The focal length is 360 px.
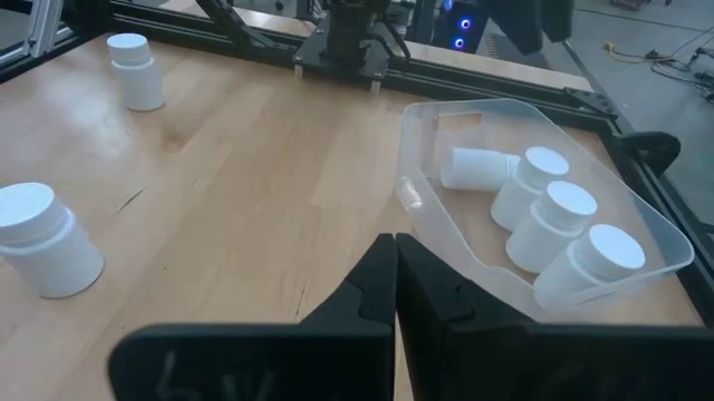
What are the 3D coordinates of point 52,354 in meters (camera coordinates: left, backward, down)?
(0.177, -0.210, 0.091)

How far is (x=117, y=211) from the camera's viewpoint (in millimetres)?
290

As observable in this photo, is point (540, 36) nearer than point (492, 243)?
Yes

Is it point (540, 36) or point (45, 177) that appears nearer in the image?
point (540, 36)

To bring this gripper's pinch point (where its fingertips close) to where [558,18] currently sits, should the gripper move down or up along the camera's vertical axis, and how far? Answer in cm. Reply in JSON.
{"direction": "up", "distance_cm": 13.8}

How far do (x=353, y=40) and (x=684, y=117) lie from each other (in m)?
3.083

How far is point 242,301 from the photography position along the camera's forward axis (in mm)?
249

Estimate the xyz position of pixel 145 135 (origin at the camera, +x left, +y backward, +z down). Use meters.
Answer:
(0.210, -0.360, -0.064)

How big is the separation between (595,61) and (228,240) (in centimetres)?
369.1

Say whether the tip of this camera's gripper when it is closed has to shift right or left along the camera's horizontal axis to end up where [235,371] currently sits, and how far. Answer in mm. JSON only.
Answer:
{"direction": "left", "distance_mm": 22}

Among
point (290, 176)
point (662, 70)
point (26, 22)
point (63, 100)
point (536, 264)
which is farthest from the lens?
point (662, 70)

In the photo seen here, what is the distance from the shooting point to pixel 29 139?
0.335 meters

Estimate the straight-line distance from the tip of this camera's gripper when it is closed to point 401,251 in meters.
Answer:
0.017

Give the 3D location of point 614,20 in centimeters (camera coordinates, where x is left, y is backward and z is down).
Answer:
(-282.4, -392.4, -195.3)

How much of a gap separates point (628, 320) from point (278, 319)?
0.878 feet

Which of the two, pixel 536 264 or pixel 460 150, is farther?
pixel 460 150

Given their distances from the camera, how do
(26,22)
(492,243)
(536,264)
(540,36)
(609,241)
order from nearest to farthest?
(540,36)
(609,241)
(536,264)
(492,243)
(26,22)

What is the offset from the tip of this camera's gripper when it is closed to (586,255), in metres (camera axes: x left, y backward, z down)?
(-0.141, -0.128, 0.019)

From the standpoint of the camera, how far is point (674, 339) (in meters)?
0.034

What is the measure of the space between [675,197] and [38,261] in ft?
1.811

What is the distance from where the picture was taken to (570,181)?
323 mm

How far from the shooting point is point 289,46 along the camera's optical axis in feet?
1.625

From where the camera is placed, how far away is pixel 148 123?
0.375 meters

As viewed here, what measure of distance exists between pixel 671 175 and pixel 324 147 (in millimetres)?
2368

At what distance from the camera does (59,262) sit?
216 millimetres

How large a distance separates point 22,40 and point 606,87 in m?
3.297

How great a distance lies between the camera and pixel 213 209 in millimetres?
304
